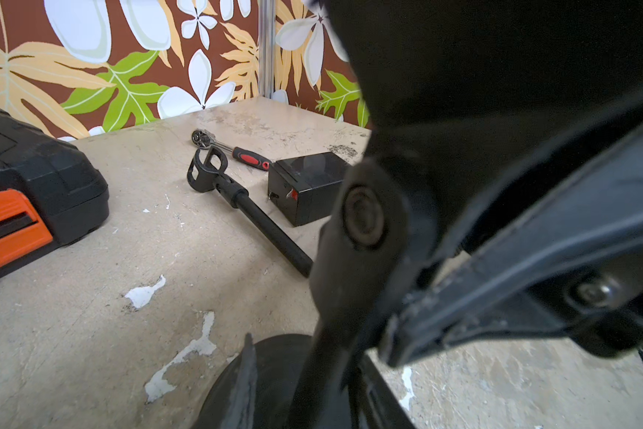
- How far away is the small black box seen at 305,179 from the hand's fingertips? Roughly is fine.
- That's about 21 cm.
